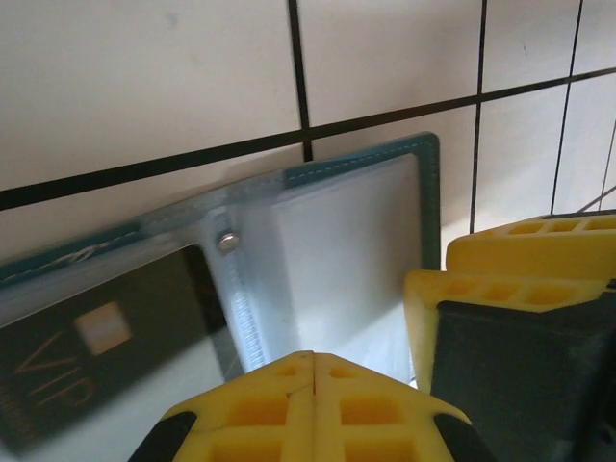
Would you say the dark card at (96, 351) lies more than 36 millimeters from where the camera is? Yes
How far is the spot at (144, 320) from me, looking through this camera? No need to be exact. 93 millimeters
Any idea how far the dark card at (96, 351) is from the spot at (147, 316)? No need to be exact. 13 millimeters
